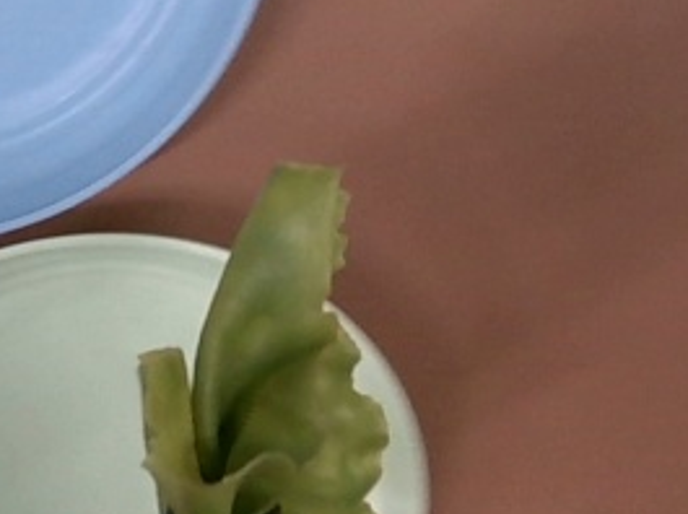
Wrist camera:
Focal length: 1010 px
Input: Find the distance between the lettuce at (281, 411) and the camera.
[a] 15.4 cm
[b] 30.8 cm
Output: a
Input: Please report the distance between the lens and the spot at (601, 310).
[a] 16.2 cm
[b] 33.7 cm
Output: b
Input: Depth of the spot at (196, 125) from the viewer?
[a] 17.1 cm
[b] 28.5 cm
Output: b
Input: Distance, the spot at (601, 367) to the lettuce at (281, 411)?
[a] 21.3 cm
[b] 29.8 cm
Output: a
